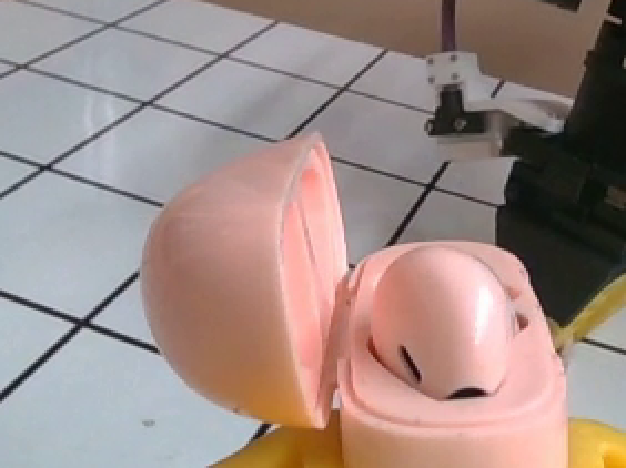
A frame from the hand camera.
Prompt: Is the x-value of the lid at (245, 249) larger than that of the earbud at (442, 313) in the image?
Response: no

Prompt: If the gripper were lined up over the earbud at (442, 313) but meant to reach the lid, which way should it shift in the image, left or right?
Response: left

